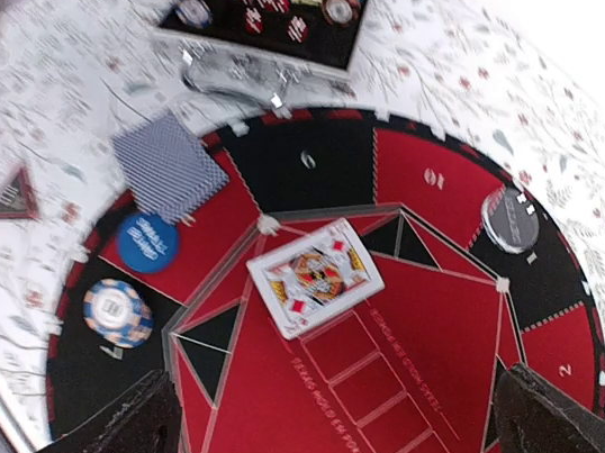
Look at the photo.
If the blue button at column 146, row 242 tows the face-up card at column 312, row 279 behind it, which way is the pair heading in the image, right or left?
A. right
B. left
B.
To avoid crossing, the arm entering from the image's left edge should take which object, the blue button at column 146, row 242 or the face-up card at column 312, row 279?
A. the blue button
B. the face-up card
A.
